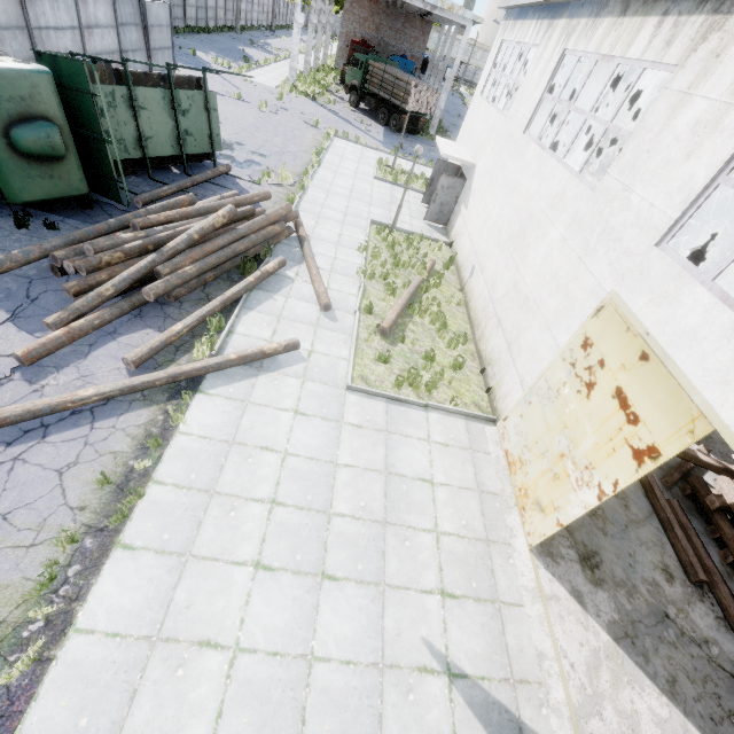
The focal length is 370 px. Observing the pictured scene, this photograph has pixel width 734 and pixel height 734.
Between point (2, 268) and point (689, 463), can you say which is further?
point (689, 463)

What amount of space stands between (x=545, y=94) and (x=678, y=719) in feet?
46.9

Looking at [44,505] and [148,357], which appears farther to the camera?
[148,357]

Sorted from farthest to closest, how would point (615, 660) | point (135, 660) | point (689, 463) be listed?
point (689, 463)
point (615, 660)
point (135, 660)

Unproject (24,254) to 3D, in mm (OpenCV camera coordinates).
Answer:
(-7149, -2359, 7664)

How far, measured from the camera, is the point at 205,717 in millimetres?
4301

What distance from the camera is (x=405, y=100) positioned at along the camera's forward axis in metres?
28.2

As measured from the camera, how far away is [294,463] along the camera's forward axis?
22.6ft

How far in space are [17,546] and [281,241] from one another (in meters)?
10.4

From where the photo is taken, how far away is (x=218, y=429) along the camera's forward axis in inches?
274

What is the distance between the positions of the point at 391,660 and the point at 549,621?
9.11ft

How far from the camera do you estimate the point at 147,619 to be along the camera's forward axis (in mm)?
4770

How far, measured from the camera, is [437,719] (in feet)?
15.9

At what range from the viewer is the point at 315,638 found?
5109 millimetres

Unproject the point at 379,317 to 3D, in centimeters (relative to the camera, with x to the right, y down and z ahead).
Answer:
(36, -150, 1100)

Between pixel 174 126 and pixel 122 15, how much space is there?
951 cm

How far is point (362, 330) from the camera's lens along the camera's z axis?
10312 mm

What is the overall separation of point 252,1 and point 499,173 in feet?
215

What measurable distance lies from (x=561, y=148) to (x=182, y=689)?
82.7ft

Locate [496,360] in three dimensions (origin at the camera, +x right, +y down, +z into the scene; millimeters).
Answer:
(3439, -168, 9781)

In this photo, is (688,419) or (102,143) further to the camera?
(102,143)

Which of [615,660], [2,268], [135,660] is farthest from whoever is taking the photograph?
[2,268]

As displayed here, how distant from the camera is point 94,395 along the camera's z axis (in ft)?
21.3
